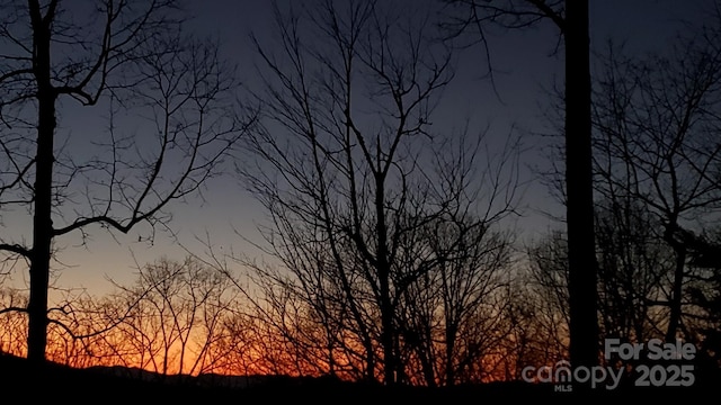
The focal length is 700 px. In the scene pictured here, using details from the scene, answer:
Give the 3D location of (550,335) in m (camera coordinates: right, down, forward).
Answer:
(5.66, 3.98, 20.97)

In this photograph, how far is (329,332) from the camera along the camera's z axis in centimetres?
985

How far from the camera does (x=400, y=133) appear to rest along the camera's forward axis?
33.6 feet

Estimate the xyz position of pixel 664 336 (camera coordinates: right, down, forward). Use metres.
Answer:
(6.56, 2.91, 15.20)

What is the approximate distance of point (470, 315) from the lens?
11250mm

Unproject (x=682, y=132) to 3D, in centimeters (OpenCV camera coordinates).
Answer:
(643, -141, 1405)

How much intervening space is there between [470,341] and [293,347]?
293 centimetres

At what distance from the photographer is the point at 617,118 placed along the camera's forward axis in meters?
14.6

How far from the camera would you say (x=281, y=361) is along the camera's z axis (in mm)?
10398

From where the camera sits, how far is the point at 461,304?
440 inches

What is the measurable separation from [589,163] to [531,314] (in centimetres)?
1069

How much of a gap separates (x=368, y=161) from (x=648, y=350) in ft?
20.5

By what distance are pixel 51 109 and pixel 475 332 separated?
7112mm

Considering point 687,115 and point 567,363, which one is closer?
point 567,363

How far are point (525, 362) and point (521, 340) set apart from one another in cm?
58

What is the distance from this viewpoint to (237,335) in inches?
466

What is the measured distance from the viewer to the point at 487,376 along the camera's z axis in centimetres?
1202

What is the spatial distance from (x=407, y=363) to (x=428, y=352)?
463 mm

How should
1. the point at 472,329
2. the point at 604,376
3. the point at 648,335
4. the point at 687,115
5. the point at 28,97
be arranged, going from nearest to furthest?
the point at 604,376
the point at 28,97
the point at 472,329
the point at 687,115
the point at 648,335

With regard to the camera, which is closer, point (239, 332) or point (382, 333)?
point (382, 333)

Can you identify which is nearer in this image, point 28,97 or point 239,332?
point 28,97

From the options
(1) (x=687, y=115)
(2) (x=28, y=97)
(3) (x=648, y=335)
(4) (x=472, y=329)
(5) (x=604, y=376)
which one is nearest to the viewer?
(5) (x=604, y=376)

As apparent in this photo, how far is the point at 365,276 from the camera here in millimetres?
9883
